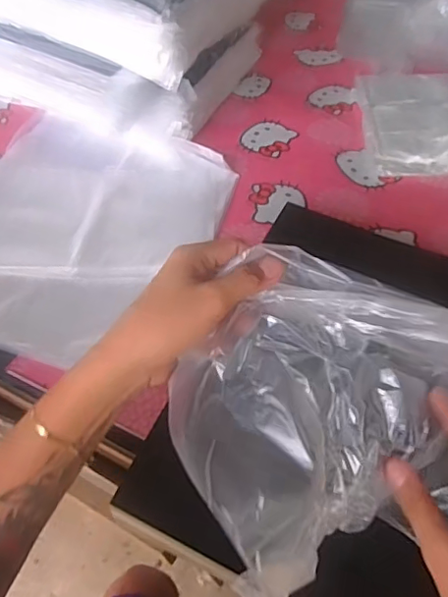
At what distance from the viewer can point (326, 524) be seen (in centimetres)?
36.6

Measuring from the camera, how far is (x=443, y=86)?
87.4cm

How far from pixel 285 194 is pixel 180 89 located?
205 millimetres

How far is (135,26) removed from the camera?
63.5cm

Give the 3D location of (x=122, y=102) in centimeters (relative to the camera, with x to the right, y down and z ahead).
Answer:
(-13.1, -25.2, 68.4)

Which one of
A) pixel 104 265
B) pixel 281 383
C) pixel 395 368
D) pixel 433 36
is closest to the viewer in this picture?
pixel 281 383

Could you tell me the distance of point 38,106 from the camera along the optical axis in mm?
823

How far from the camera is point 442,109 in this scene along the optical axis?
2.708 feet

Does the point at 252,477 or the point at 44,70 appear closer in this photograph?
the point at 252,477

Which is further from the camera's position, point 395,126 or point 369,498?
point 395,126

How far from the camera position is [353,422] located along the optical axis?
36.7cm

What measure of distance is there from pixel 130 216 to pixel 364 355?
0.398m

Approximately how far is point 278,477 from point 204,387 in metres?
0.068

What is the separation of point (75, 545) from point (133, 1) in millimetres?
1148

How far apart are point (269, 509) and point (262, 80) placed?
30.24 inches

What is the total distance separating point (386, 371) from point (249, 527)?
142 mm

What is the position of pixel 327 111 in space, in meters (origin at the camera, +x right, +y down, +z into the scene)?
(0.166, -0.300, 0.864)

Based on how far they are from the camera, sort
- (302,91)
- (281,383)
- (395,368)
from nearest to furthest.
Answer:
(281,383)
(395,368)
(302,91)

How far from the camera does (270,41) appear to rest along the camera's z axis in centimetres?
99.7

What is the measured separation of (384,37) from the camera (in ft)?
3.207

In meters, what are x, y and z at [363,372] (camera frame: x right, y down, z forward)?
(0.093, 0.049, 0.380)

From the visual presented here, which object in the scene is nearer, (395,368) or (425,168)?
(395,368)

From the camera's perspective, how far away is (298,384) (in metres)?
0.365
